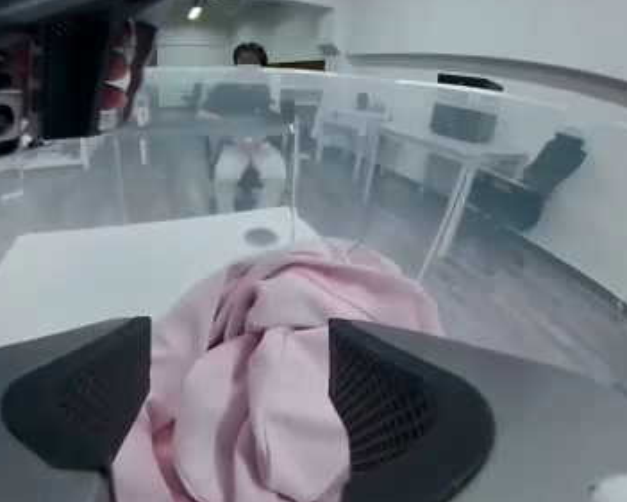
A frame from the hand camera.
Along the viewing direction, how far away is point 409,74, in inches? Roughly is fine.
About 107 inches.

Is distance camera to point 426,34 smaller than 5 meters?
Yes.

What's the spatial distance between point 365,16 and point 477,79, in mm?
About 2061 millimeters.

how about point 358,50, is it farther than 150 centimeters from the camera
Yes.

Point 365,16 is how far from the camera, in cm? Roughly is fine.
About 273 centimeters.

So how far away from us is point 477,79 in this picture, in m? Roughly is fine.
About 1.70 meters.

